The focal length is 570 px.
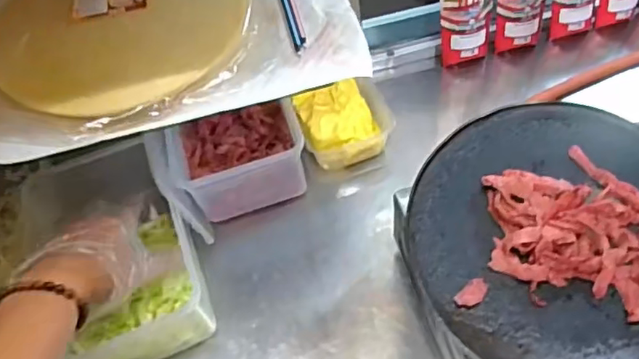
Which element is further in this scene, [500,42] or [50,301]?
[500,42]

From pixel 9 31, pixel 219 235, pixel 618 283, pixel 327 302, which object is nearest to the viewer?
pixel 618 283

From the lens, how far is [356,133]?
75.1cm

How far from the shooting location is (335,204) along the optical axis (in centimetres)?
73.8

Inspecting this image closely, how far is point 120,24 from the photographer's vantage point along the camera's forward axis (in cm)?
56.3

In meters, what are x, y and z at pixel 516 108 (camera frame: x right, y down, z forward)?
(0.216, -0.078, 0.597)

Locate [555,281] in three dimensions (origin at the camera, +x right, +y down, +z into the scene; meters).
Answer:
(0.209, 0.091, 0.485)

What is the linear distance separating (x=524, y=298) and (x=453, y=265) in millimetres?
68

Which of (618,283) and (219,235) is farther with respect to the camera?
(219,235)

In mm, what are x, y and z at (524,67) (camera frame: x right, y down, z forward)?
(332, -182, 881)

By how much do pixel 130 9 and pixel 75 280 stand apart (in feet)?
0.815

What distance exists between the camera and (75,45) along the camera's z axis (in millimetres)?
554

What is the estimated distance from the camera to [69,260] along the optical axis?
547mm

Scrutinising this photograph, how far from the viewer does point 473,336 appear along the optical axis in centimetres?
46.7

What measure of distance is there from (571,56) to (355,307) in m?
0.556

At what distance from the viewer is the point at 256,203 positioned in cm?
75.2

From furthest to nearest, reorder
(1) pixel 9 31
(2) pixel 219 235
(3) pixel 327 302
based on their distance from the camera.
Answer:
(2) pixel 219 235, (3) pixel 327 302, (1) pixel 9 31

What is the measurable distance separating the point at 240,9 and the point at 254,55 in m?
0.051

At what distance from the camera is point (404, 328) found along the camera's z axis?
63.5cm

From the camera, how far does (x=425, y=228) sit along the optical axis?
526mm

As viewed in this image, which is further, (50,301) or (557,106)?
(557,106)

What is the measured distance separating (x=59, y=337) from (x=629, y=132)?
54.2 centimetres

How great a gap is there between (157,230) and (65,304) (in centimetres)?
23.3
